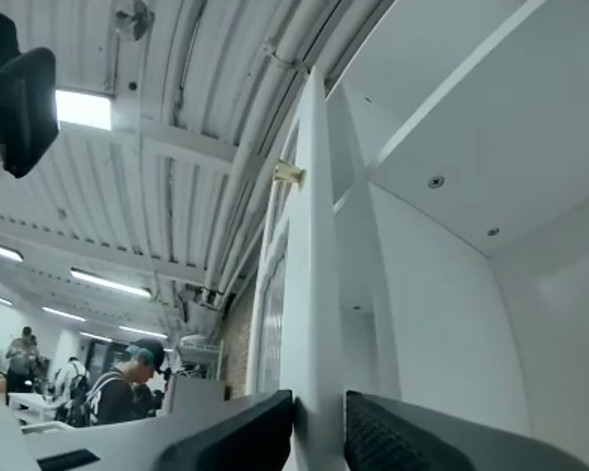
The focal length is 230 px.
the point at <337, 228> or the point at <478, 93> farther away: the point at <337, 228>
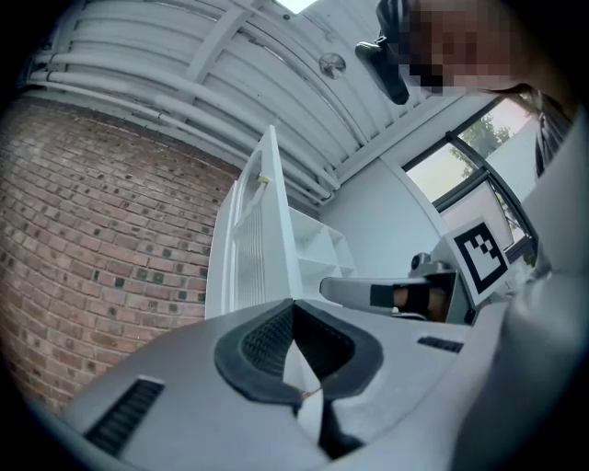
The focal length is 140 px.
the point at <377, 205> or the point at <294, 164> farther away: the point at <294, 164>
